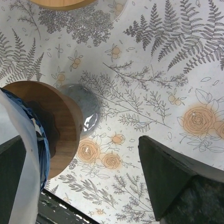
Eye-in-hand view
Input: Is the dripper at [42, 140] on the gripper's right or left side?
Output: left
